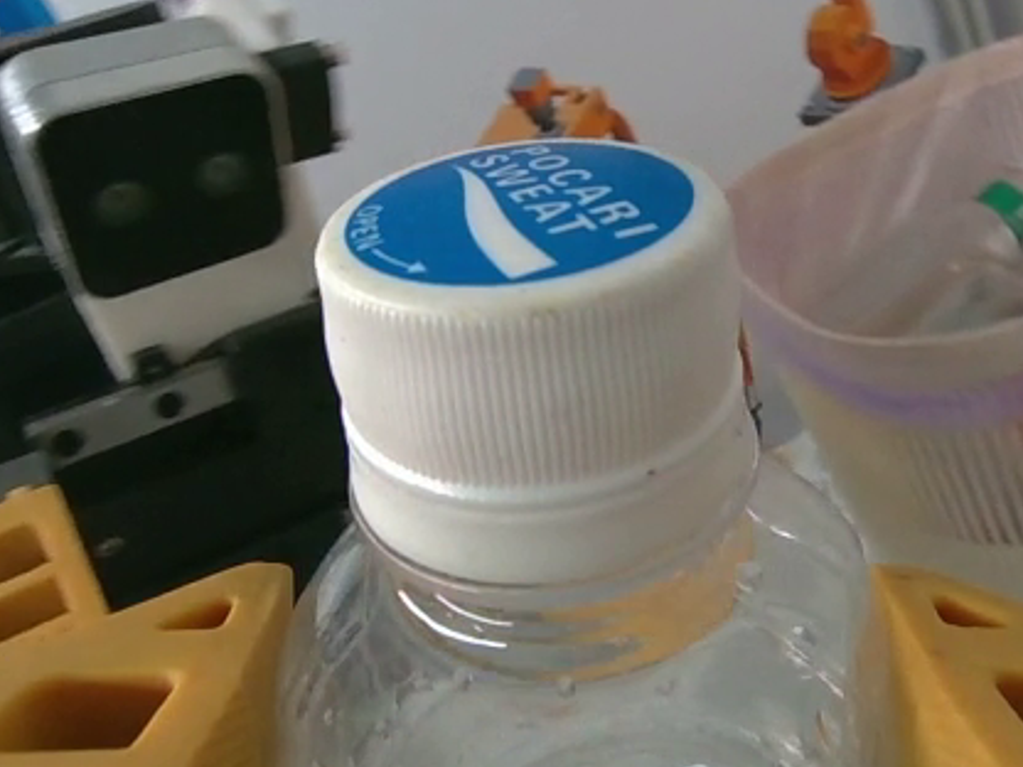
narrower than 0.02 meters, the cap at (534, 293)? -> No.
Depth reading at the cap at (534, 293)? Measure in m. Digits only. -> 0.067
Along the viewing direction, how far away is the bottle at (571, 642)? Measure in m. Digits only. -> 0.076
